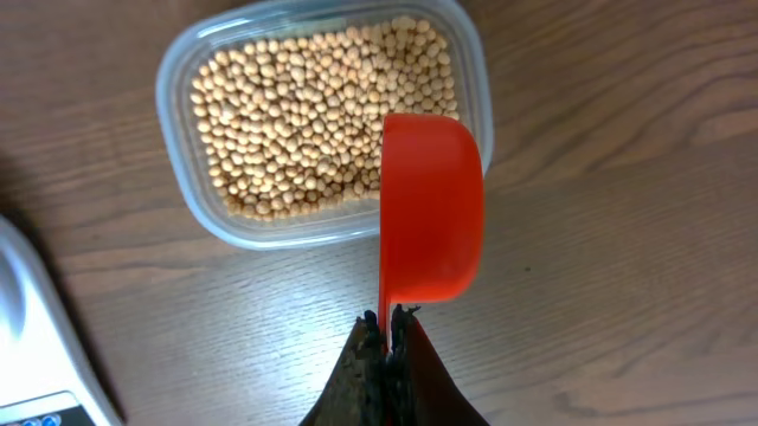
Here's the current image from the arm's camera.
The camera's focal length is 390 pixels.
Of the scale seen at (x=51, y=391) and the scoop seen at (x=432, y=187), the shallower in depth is the scoop.
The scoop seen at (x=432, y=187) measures 29 millimetres across.
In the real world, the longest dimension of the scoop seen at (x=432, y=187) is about 55 millimetres.
